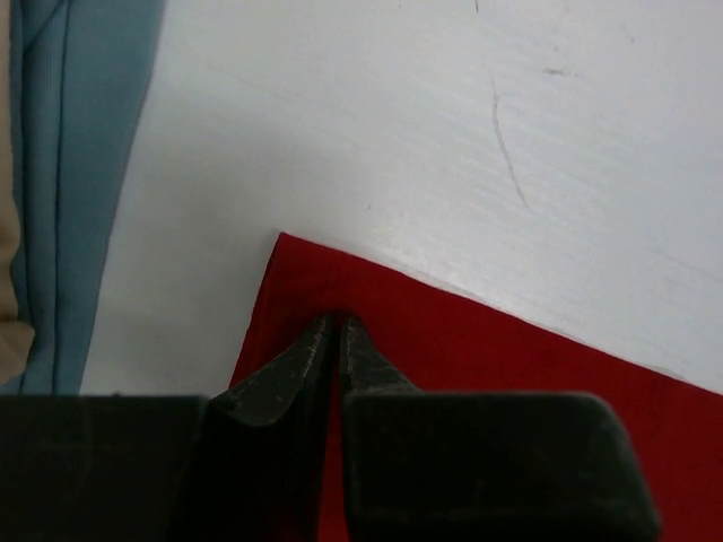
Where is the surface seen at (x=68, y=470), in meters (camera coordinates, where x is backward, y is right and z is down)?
(-0.031, -0.020, 0.014)

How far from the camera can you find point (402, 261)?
15.5 centimetres

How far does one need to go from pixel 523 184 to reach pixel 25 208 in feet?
0.522

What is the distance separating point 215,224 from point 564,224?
0.123 metres

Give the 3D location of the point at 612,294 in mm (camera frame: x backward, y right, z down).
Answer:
(-161, 95, 7)

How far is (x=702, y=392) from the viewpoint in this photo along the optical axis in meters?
0.163

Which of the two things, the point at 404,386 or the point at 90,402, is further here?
the point at 404,386

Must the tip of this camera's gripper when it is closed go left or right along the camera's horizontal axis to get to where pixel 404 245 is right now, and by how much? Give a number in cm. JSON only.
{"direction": "right", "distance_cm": 2.3}

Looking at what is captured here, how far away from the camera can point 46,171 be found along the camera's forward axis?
5.12 inches

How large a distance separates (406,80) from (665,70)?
0.096m

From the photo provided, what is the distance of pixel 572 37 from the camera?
156 millimetres

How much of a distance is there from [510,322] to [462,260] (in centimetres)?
2.8

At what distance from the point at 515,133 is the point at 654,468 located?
0.425ft

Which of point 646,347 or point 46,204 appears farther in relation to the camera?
point 646,347

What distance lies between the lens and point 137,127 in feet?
0.478

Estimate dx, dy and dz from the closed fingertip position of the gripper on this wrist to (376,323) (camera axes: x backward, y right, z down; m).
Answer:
(-0.004, 0.014, 0.000)

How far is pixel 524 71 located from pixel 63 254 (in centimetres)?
16.4

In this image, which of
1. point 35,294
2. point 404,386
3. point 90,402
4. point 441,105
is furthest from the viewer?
point 441,105

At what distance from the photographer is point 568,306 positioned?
16.0 centimetres

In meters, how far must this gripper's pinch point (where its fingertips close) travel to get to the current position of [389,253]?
0.031

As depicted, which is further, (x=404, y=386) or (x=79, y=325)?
(x=79, y=325)

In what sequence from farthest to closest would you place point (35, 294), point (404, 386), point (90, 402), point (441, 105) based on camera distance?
point (441, 105) → point (35, 294) → point (404, 386) → point (90, 402)

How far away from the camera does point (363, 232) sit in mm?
153

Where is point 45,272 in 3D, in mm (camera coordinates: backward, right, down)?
(-131, -92, -1)

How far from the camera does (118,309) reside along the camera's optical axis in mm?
148

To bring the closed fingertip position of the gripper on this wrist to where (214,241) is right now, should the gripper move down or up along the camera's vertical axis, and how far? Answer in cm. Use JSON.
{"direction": "up", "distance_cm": 2.8}

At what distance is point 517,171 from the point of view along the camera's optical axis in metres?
0.156
